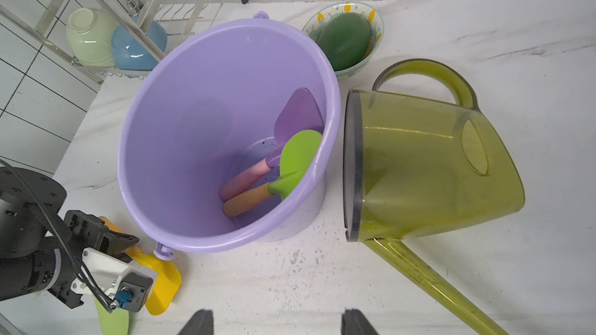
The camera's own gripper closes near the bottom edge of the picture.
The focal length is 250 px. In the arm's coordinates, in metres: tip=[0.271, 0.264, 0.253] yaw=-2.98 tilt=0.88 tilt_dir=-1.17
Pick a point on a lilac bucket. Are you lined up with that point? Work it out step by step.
Lilac bucket: pixel (183, 77)
Going straight down, the gripper lands at: (331, 299)
Gap right in the image ≈ -0.133 m
Gap up in the image ≈ 0.213 m
Image right, in the arm's axes = (cos(yaw), sin(yaw)) = (cos(-2.98), sin(-2.98)) = (-0.987, -0.161)
Image up, in the arm's axes = (-sin(yaw), cos(yaw)) = (0.161, -0.987)
Move = gap right * image right + gap up * image up = -0.133 * (-0.987, -0.161) + 0.213 * (0.161, -0.987) = (0.166, -0.189) m
Goal = tip + move = (0.271, 0.264) + (0.166, -0.189) = (0.437, 0.075) m
Length of the move = sqrt(0.166^2 + (-0.189)^2) = 0.252 m
Lined up (within 0.02 m)? 0.252 >= 0.02, so no
